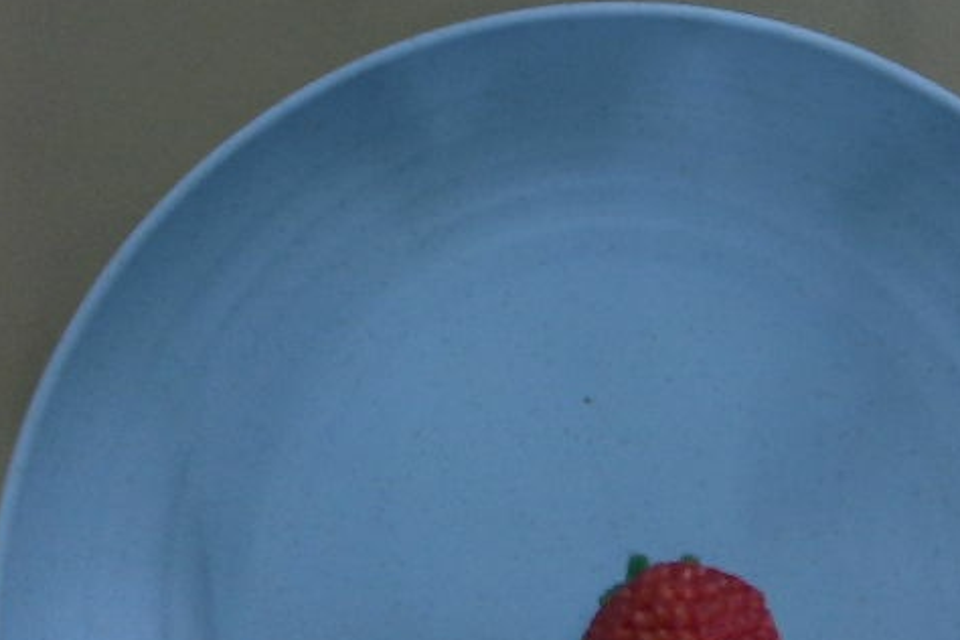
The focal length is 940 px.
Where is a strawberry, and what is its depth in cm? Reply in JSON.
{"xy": [683, 632], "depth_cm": 12.5}
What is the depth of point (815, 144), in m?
0.180
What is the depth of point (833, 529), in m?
0.185
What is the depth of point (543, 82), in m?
0.177
